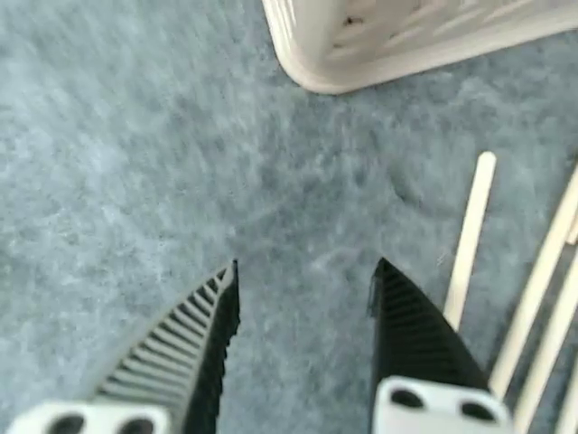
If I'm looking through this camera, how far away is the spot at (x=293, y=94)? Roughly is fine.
14 centimetres
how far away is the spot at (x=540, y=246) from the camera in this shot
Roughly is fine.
14 centimetres
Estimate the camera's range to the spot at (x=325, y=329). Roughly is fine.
14 centimetres
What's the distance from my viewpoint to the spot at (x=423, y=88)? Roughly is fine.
14 centimetres
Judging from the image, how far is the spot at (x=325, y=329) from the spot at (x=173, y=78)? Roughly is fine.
10 centimetres
